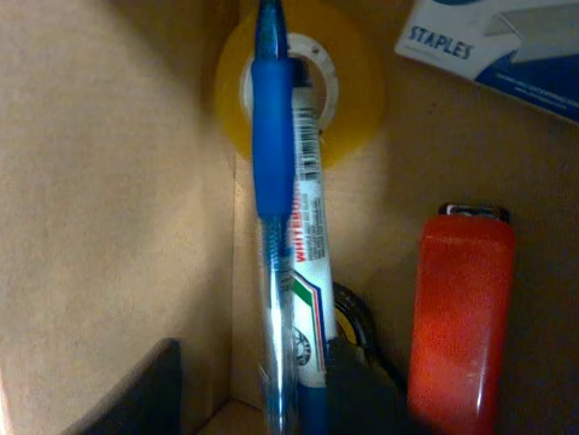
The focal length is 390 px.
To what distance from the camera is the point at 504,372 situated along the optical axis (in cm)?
13.2

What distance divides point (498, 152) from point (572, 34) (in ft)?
0.113

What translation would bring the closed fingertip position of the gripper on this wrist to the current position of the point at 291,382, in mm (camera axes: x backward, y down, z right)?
(-25, 16, 9)

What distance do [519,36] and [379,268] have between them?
0.263ft

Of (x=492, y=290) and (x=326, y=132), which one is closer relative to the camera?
(x=492, y=290)

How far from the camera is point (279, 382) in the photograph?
120 mm

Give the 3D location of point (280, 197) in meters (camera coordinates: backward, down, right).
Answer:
(-0.112, -0.006, -0.003)

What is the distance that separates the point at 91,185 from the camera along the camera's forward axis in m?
0.102

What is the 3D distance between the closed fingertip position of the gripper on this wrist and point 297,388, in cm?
3.3

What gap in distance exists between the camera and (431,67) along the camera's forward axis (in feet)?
0.390

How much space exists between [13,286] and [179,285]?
0.060 meters

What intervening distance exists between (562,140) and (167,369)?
0.383 feet

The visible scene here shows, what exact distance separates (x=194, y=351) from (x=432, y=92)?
130mm

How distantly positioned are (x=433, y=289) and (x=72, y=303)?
9.5cm

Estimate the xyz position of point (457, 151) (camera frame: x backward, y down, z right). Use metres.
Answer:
(-0.124, -0.020, 0.051)

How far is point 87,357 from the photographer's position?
0.111 m

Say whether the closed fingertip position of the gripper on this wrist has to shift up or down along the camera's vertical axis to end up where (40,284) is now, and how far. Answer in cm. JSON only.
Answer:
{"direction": "up", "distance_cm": 1.7}

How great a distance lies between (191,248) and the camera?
145mm

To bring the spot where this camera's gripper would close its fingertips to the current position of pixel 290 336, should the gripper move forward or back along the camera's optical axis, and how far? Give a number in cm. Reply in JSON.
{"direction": "forward", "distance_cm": 2.4}

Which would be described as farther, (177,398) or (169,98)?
(169,98)

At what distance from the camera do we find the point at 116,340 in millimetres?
120

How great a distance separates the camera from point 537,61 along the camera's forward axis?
99mm

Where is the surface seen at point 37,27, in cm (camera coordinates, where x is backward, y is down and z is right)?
(-8.3, -4.3, -5.7)

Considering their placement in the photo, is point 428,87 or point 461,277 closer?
point 461,277

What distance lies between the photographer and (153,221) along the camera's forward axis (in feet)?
0.411
